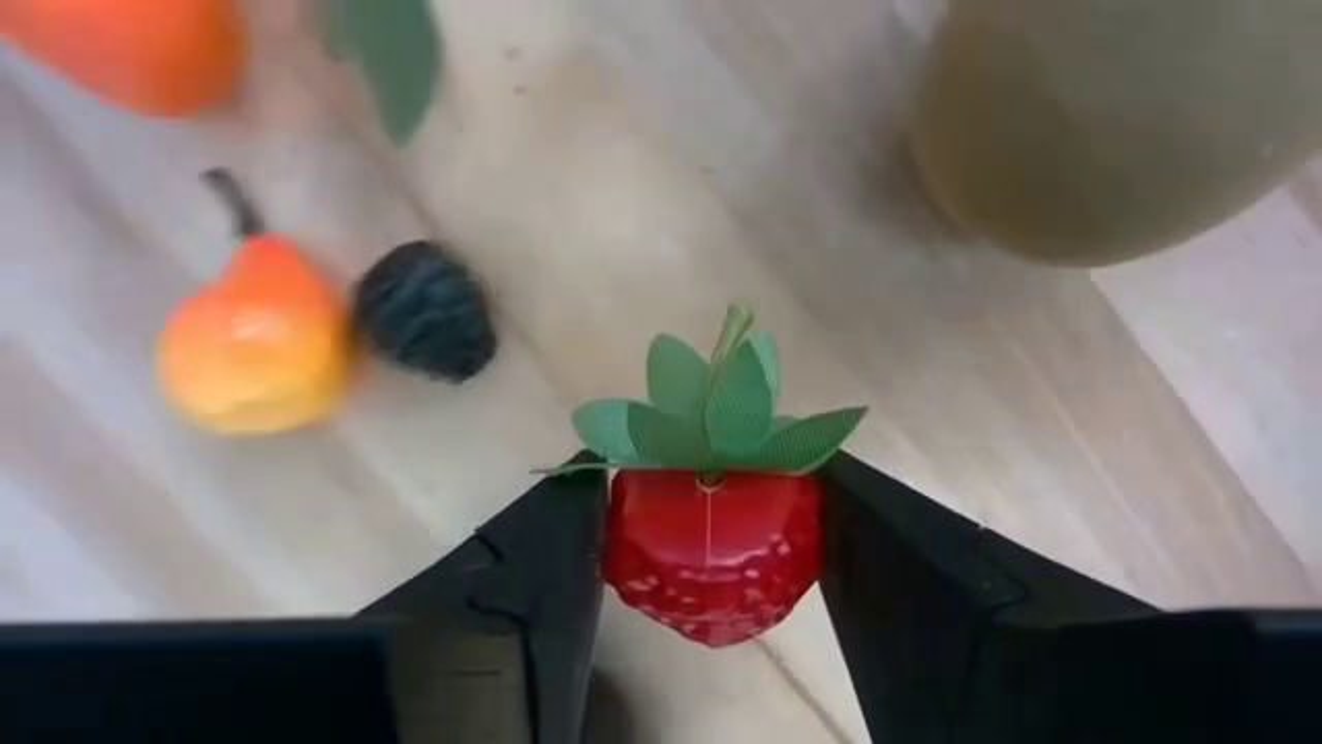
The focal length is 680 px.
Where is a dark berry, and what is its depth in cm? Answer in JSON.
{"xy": [424, 313], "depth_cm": 11.5}
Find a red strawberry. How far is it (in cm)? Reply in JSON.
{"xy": [709, 542], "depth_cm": 8.8}
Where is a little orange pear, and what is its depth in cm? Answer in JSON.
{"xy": [253, 342], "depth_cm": 11.2}
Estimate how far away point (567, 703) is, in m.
0.078
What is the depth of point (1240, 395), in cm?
12.1
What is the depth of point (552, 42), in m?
0.120
